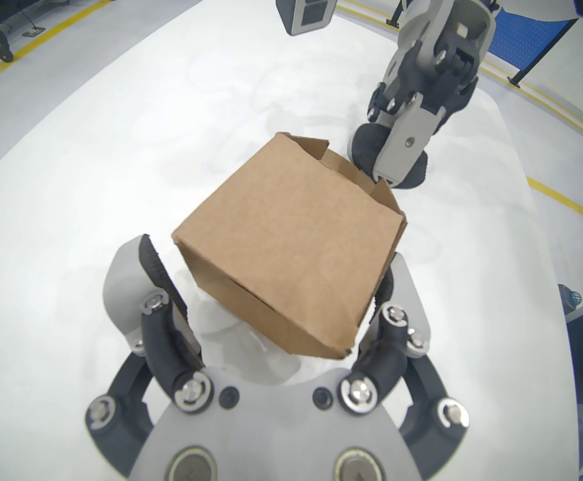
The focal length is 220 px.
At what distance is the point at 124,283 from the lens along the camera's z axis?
0.077 meters

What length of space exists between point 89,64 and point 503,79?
3.656 metres

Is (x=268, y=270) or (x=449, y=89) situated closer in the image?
(x=268, y=270)

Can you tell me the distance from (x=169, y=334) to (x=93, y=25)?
7.385 ft

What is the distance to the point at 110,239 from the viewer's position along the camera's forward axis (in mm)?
153

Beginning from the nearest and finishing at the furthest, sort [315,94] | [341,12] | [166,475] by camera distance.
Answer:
[166,475], [315,94], [341,12]

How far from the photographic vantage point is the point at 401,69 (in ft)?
0.400

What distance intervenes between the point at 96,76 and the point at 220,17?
8.71 inches

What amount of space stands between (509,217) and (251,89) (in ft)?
1.214

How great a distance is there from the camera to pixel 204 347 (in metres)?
0.138

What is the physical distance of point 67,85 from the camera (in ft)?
3.283

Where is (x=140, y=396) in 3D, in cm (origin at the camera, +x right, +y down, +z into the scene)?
(-4.8, 5.3, 7.3)

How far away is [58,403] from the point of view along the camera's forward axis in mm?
108

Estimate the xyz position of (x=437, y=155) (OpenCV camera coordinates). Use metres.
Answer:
(0.215, -0.121, 0.286)

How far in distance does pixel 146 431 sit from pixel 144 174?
0.595 ft

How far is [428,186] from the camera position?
0.254 meters

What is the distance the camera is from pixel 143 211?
0.548 ft

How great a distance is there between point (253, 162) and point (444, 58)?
0.113 meters

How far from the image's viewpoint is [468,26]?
0.368 feet

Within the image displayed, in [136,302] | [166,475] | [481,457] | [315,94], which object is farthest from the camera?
[315,94]

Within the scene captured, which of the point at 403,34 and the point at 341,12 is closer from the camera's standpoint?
the point at 403,34

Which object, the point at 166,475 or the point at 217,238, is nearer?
the point at 166,475

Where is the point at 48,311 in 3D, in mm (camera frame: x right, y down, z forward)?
(-144, 42, 126)
